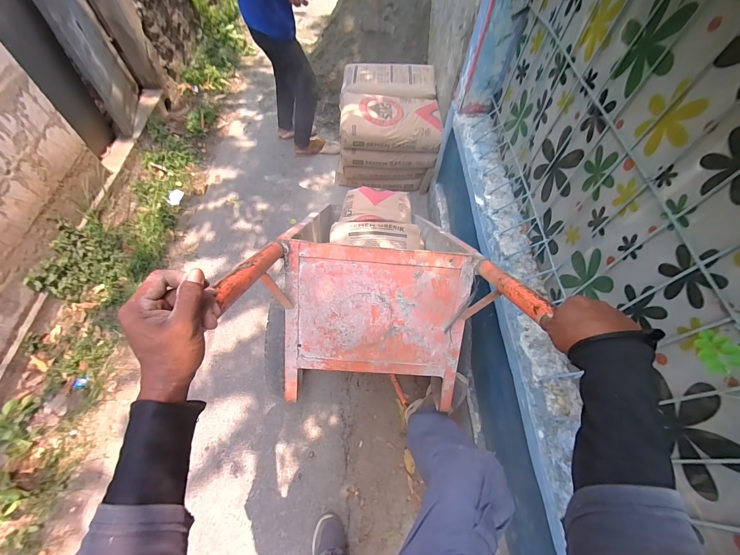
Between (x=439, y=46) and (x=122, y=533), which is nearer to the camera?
(x=122, y=533)

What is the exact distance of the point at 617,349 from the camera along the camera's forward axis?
11.80 inches

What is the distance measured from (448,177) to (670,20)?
3.264 ft

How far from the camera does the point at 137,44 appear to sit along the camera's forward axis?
6.284ft

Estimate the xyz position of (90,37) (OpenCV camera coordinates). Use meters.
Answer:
(-1.459, -1.251, 1.628)

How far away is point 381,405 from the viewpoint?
139.8 cm

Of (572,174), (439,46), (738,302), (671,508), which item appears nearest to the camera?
(671,508)

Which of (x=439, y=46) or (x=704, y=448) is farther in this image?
(x=439, y=46)

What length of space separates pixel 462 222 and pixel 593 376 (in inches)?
44.98

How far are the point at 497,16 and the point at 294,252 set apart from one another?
3.604 feet

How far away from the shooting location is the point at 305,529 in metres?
1.133

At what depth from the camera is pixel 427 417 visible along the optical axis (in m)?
0.941

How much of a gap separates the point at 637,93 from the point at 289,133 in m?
1.887

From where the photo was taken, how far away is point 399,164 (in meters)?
1.763

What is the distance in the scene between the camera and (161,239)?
171.6 centimetres

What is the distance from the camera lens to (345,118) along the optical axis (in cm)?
160.6

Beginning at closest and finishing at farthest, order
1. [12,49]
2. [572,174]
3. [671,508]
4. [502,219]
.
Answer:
[671,508] → [572,174] → [502,219] → [12,49]

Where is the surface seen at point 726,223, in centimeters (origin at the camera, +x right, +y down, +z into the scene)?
(57.6, -8.7, 50.5)

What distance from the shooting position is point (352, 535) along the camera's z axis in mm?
1148

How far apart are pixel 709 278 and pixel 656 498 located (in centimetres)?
45.6

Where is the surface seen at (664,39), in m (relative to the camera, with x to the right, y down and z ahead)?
(0.570, -0.461, 0.605)

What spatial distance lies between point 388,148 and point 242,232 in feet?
3.002

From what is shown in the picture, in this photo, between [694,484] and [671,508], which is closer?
[671,508]
